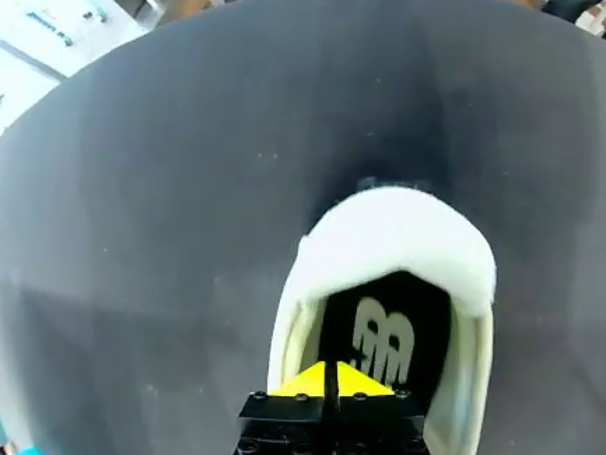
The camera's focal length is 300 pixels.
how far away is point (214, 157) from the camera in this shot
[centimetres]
20.4

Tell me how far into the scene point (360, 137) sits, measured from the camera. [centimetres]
18.2

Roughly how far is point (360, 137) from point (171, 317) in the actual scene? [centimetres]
18.3

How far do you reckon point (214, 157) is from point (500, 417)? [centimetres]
27.5

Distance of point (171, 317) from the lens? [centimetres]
19.9

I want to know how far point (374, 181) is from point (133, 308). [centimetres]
20.8

